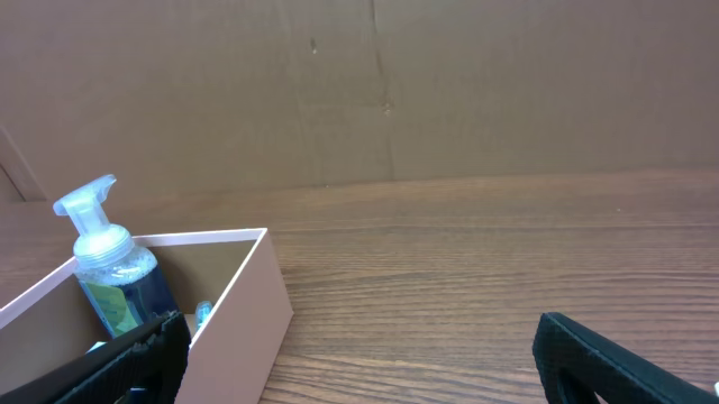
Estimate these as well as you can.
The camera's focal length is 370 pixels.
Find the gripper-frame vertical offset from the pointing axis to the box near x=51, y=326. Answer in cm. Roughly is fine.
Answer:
16cm down
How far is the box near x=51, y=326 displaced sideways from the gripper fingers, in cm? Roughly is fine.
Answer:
26cm left
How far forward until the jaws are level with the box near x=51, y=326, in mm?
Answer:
Approx. 165mm
